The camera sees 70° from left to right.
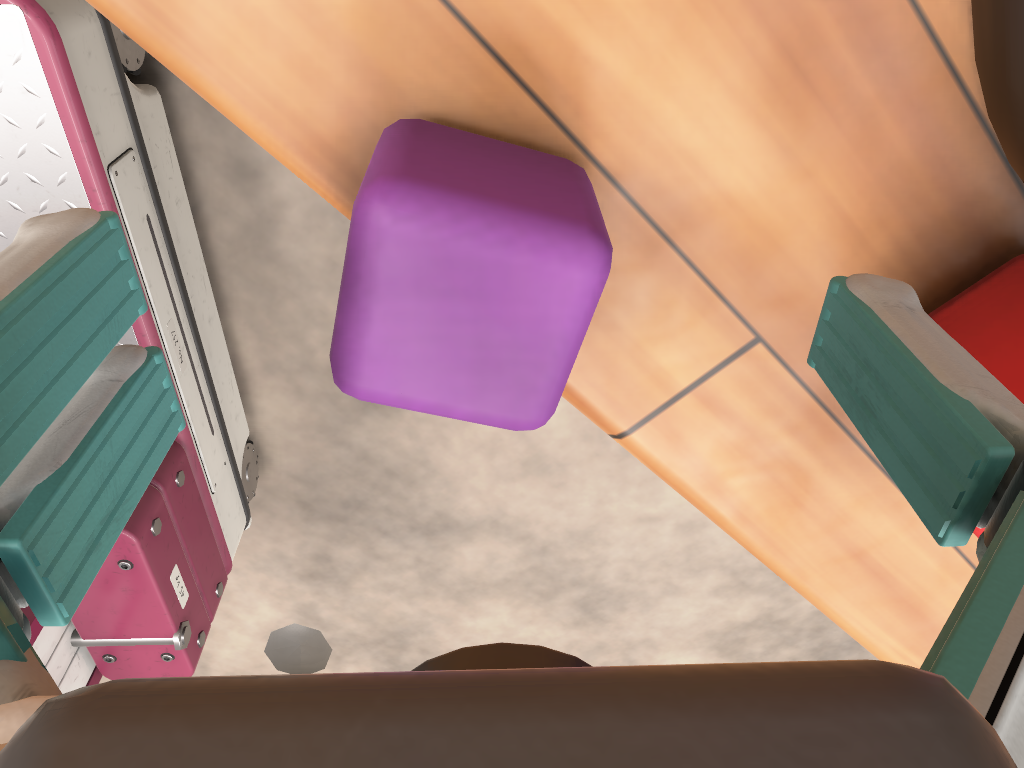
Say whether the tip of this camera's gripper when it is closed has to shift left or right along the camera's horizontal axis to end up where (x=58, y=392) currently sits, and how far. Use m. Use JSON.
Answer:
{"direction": "left", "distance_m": 0.059}

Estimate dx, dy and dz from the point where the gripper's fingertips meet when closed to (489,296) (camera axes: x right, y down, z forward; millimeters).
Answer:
(0, -5, 3)

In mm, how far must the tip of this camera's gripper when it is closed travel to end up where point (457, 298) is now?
8

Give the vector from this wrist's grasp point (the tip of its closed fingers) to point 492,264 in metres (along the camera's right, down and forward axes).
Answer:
(0.000, -0.010, -0.001)

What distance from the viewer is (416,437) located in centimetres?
122.9

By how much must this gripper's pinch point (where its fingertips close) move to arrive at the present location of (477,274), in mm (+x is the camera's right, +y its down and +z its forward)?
(-2, -9, 0)

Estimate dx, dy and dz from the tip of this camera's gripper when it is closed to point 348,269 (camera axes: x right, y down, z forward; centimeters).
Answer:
(-2.7, -1.0, 0.3)

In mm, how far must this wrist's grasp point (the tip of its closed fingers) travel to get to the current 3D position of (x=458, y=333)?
10

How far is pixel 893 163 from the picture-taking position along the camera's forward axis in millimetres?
174

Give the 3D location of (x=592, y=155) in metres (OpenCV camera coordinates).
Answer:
(0.019, -0.054, 0.170)

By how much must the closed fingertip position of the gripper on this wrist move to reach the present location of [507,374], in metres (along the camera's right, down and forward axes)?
(0.003, 0.009, 0.013)

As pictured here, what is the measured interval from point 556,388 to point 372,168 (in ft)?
0.184

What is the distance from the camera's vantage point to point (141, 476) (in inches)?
4.89

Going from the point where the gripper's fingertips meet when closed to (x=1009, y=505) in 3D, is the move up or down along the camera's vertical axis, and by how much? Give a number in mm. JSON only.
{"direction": "down", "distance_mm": 27}

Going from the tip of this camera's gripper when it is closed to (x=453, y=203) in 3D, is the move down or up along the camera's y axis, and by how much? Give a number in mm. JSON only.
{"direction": "up", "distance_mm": 21}

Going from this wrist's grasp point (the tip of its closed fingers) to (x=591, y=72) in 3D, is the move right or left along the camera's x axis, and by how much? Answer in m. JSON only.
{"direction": "right", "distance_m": 0.021}

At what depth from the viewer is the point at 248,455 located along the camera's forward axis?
3.904 ft

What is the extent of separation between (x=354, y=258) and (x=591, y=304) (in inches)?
1.78

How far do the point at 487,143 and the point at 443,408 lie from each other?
5.8cm

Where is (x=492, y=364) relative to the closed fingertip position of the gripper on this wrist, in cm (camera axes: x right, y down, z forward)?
(0.0, 0.7, 1.2)
